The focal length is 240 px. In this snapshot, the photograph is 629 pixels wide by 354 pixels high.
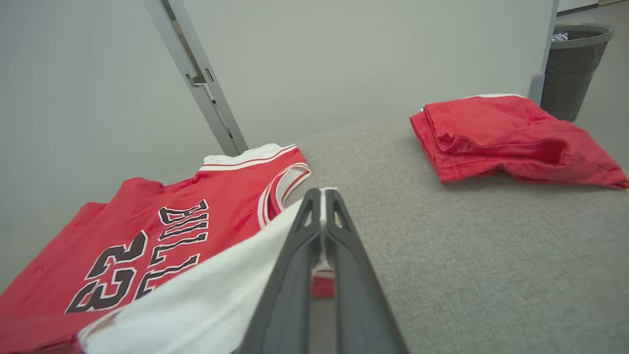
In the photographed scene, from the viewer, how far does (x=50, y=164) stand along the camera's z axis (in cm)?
71.1

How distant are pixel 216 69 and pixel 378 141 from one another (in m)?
0.511

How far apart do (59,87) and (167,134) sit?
28.4 centimetres

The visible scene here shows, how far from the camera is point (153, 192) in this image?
0.355m

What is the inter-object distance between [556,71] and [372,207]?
972 millimetres

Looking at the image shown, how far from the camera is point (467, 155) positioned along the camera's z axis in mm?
230

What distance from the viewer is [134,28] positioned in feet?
1.856

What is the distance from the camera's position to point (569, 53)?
72.6 centimetres

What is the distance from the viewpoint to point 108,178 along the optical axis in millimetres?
760

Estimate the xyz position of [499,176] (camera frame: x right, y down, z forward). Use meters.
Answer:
(0.187, 0.000, 0.241)

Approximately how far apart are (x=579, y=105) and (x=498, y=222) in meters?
1.056

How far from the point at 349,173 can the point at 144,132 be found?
68.0 centimetres

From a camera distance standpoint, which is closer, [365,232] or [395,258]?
[395,258]

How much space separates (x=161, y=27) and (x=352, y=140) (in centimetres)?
56.3

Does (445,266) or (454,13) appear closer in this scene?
(445,266)

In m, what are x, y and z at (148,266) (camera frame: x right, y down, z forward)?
(-0.167, 0.090, 0.242)

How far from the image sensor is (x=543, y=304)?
147 mm

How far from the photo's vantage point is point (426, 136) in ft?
0.940

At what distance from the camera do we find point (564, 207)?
0.197m

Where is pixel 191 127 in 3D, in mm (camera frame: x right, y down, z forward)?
(-359, -147, 710)

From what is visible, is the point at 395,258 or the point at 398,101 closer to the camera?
the point at 395,258

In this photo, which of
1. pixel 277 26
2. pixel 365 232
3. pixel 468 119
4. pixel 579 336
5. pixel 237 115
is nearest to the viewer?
pixel 579 336

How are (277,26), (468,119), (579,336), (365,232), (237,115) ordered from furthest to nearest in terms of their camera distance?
(237,115)
(277,26)
(468,119)
(365,232)
(579,336)
